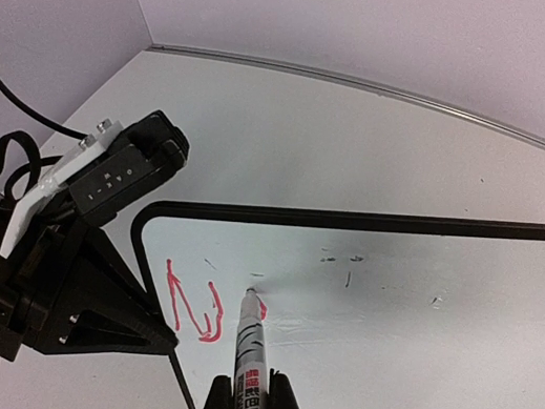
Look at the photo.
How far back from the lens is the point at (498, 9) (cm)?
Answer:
Depth: 34.9 centimeters.
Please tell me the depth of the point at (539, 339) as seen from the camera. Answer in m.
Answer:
Looks like 0.145 meters.
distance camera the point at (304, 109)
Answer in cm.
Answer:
That's 49.7 centimeters.
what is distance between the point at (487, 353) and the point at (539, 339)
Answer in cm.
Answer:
Approximately 3.0 centimeters.
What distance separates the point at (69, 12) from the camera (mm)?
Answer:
501 millimeters.
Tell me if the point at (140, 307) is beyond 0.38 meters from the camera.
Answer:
Nope.
